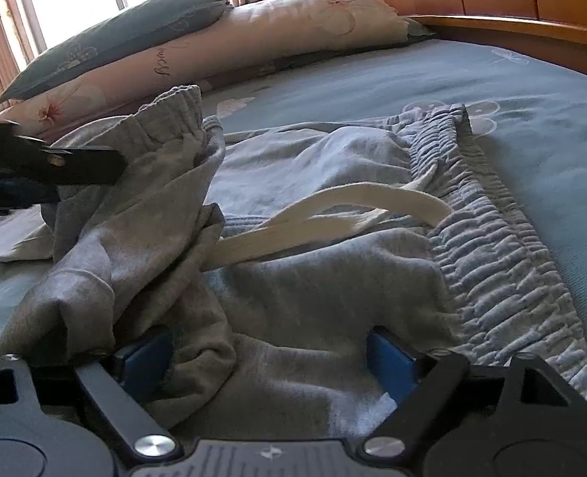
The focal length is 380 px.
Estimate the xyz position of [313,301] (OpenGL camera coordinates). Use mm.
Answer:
(8, -25, -151)

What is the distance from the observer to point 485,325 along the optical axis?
11.5 centimetres

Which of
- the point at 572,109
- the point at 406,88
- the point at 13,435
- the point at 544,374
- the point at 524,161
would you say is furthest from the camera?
the point at 406,88

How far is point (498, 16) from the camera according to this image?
56.5 cm

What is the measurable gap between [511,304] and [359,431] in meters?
0.064

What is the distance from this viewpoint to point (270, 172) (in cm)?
32.4

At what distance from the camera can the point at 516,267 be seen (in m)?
0.123

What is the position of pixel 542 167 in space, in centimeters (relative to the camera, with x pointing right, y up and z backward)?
(16.9, 4.8, -22.1)

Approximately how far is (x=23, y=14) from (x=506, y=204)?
3.021 meters

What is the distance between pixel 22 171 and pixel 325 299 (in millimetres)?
126

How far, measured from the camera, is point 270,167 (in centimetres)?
33.7

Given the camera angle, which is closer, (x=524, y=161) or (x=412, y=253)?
(x=412, y=253)

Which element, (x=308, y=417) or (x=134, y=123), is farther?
(x=134, y=123)

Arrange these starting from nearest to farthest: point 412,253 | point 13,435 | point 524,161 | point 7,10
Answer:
point 13,435 < point 412,253 < point 524,161 < point 7,10

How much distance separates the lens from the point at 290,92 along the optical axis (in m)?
0.593

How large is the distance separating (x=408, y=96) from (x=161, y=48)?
2.117ft

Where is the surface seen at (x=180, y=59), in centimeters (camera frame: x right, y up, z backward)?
(-25.3, 41.3, -79.9)

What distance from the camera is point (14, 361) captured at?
6.8cm

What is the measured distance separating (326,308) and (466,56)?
60.9cm

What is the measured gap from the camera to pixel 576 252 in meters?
0.154

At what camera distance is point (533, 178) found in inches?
8.43

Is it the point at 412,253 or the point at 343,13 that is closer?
the point at 412,253

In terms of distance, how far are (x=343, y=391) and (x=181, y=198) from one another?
0.298ft
